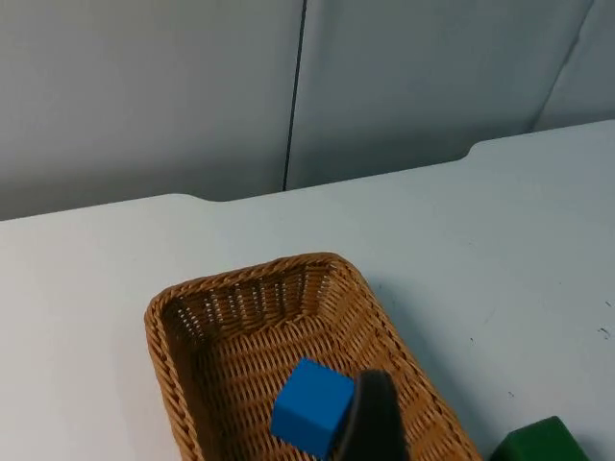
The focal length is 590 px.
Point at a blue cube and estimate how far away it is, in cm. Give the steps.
Position in the image: (309, 408)
Edge pixels: (278, 392), (340, 420)
Size in pixels = √((340 − 278)² + (420 − 392)²) = 68 px
Real size ≈ 5.2 cm
Depth = focal length × real size ÷ size in pixels = 590 × 5.2 ÷ 68 = 45.1 cm
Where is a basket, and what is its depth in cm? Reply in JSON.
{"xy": [251, 274], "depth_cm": 54.3}
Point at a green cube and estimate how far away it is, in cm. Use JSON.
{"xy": [538, 445], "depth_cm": 46.7}
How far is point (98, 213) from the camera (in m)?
0.672
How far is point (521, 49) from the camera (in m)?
0.794
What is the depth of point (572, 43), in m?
0.821
